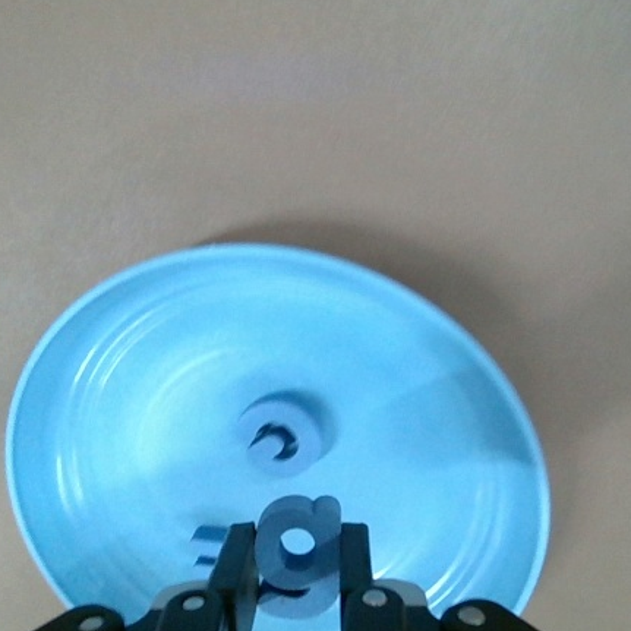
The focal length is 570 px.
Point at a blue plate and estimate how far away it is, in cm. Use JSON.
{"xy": [129, 457], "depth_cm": 22.6}
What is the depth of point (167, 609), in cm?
11.5
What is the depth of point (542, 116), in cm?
17.1
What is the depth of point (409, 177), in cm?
18.3
